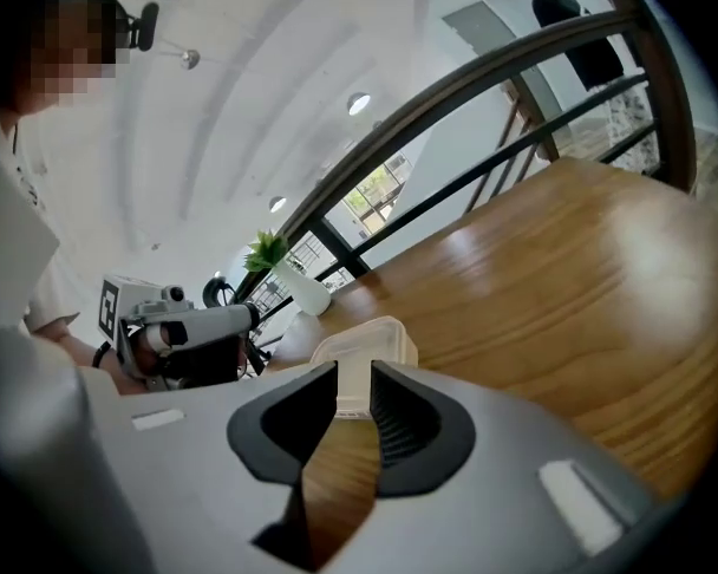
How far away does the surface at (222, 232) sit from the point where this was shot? 4313 mm.
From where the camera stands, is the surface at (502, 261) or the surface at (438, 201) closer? The surface at (502, 261).
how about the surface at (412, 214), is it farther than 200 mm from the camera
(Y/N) Y.
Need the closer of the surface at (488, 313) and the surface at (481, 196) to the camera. The surface at (488, 313).
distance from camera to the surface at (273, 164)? 4255 mm.
